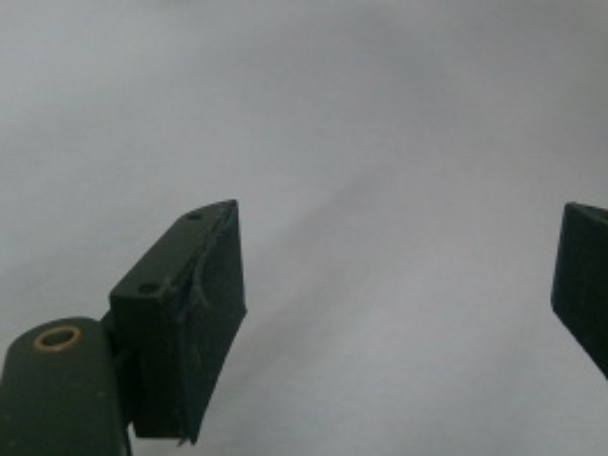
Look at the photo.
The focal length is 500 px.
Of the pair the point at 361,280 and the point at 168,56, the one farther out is the point at 168,56.
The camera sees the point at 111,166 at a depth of 16.4 centimetres.
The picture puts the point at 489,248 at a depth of 18.2 centimetres.
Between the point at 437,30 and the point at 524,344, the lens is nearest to the point at 524,344.
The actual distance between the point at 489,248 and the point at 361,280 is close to 5.5 centimetres.
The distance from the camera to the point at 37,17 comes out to 18.5 centimetres.
